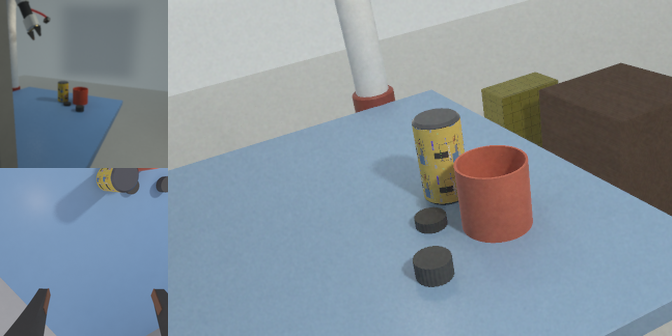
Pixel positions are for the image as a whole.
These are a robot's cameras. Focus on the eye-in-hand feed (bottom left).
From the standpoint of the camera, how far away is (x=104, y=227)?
20.13 inches

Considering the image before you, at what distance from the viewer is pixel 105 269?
1.876ft

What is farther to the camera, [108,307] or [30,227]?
[108,307]

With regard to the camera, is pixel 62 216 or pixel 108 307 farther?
pixel 108 307

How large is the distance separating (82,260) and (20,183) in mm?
289

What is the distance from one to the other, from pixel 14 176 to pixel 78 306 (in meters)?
0.475

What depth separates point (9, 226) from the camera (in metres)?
0.449

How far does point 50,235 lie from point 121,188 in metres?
0.245

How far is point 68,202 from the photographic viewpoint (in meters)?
0.458

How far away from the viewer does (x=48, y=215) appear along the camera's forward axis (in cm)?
46.1

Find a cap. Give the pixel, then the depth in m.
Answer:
(165, 184), 0.474 m

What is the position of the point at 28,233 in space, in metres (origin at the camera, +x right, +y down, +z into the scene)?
(-0.161, -0.054, 0.468)

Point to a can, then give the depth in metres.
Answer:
(118, 176), 0.343 metres

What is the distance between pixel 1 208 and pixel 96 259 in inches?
12.73

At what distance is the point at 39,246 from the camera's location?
19.28 inches

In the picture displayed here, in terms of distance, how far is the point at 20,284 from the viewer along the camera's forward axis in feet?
1.722

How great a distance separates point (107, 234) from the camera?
1.714 feet

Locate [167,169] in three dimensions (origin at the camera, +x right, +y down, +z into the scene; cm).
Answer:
(25.4, -25.1, 48.4)
